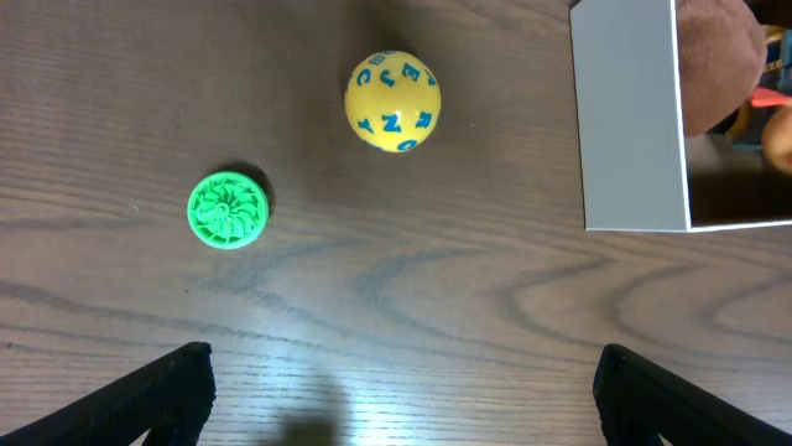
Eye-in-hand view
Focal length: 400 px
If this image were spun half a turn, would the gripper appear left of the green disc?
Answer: Yes
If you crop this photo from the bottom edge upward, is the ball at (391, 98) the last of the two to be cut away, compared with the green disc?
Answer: Yes
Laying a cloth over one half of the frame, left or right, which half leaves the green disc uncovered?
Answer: Right
